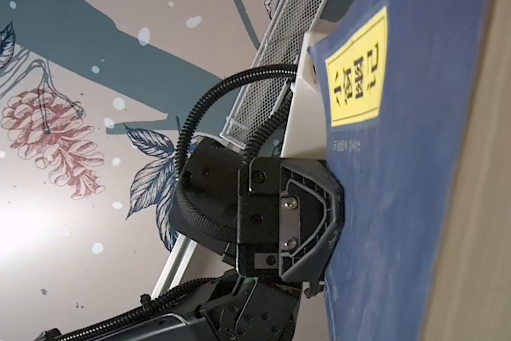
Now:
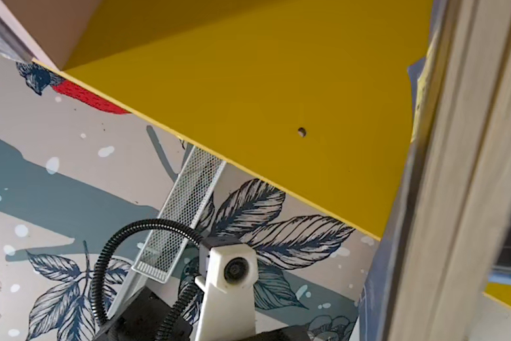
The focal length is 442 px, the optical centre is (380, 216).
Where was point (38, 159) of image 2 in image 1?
[131, 30]
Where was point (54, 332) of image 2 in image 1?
[153, 208]
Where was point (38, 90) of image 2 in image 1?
out of view
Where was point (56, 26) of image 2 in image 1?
out of view
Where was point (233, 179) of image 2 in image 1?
hidden
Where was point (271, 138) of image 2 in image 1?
out of view
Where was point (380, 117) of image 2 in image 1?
out of view
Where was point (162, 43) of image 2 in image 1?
out of view
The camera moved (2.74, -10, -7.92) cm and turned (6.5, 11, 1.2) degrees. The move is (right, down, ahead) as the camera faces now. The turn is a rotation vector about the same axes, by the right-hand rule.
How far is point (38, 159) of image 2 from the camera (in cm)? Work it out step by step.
Match in image 1: (131, 30)
Lens distortion: small, but non-square pixels can throw off triangulation
Depth by eye ~ 69.1 cm
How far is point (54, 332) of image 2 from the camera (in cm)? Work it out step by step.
Match in image 1: (153, 208)
Lens distortion: small, but non-square pixels can throw off triangulation
Depth by eye ~ 69.4 cm
